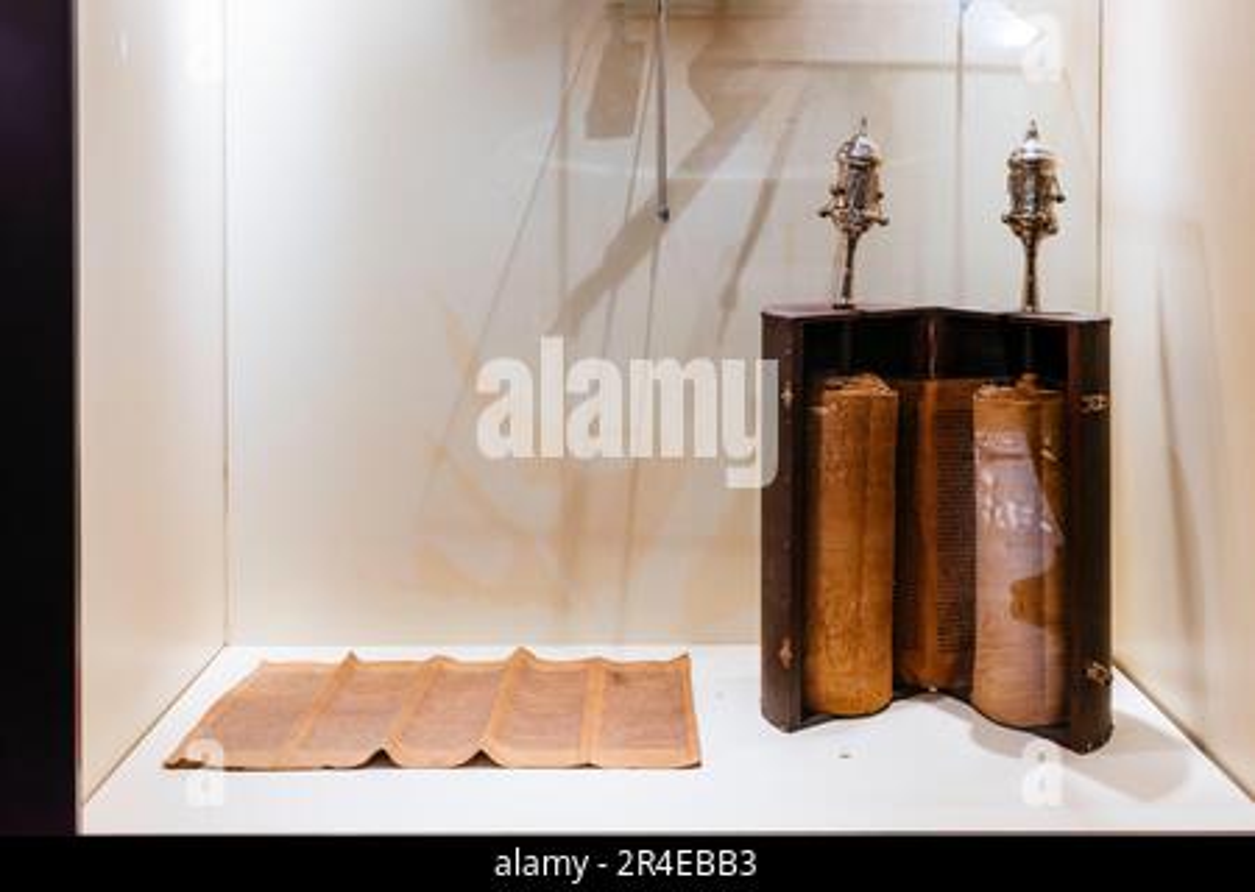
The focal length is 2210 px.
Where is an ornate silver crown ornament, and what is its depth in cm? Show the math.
Position in the image: (1033, 204)
Endpoints: (1030, 310), (1036, 124)
Apparent span = sqrt((1036 - 1030)^2 + (310 - 124)^2) = 186 px
Real span ≈ 27.2 cm
Distance from the camera = focal length * real span / apparent span = 2210 * 27.2 / 186 = 323.2 cm
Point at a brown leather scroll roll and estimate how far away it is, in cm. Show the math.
Position in the image: (1022, 556)
Endpoints: (1019, 383), (1022, 726)
Apparent span = sqrt((1022 - 1019)^2 + (726 - 383)^2) = 343 px
Real span ≈ 48.1 cm
Distance from the camera = focal length * real span / apparent span = 2210 * 48.1 / 343 = 309.9 cm
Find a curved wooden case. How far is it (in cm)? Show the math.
Position in the image: (946, 358)
Endpoints: (885, 308), (1069, 748)
Apparent span = sqrt((1069 - 885)^2 + (748 - 308)^2) = 477 px
Real span ≈ 67.3 cm
Distance from the camera = focal length * real span / apparent span = 2210 * 67.3 / 477 = 311.8 cm
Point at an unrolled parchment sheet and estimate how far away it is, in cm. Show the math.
Position in the image: (453, 717)
Endpoints: (185, 740), (693, 712)
Apparent span = sqrt((693 - 185)^2 + (740 - 712)^2) = 509 px
Real span ≈ 72.9 cm
Distance from the camera = focal length * real span / apparent span = 2210 * 72.9 / 509 = 316.5 cm
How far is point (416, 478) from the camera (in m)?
3.478
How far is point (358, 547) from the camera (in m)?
3.492
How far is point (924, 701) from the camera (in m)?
3.246
